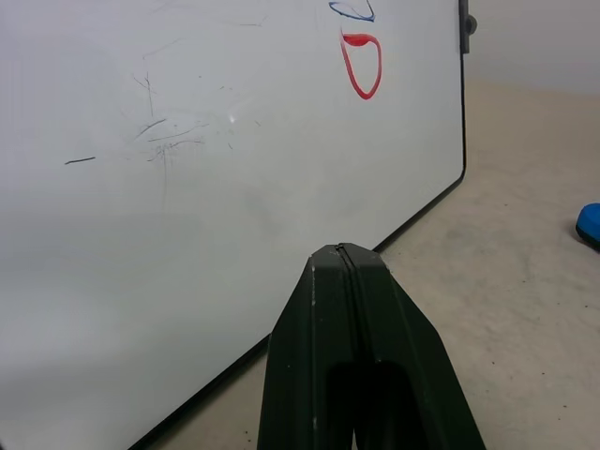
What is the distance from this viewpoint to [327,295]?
0.204ft

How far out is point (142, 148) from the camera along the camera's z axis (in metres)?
0.106

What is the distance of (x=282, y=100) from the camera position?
5.54 inches

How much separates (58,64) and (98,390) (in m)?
0.089

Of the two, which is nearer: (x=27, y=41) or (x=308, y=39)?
(x=27, y=41)

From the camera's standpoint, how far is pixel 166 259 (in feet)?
0.376

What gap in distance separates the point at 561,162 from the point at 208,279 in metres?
0.309

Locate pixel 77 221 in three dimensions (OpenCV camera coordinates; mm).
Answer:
(-58, -1, 96)

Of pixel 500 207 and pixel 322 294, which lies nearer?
pixel 322 294

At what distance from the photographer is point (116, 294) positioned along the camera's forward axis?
0.345 feet

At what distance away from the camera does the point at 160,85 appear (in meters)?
0.108

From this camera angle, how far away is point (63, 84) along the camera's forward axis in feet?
0.297

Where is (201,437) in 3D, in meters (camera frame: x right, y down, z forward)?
(-0.034, 0.073, 0.127)

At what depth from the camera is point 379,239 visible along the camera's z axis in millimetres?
208

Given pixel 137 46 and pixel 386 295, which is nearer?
pixel 386 295

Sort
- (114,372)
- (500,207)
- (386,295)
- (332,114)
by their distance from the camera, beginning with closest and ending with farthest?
1. (386,295)
2. (114,372)
3. (332,114)
4. (500,207)

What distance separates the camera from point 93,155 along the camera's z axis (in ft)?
0.317

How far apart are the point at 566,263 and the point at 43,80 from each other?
0.777 feet

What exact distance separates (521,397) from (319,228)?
0.100 meters

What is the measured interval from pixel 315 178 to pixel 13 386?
0.119 meters

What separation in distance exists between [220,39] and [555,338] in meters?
0.176

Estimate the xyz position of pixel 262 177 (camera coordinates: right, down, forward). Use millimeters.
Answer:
(-14, -18, 138)

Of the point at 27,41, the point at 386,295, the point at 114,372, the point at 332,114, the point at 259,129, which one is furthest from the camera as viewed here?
the point at 332,114
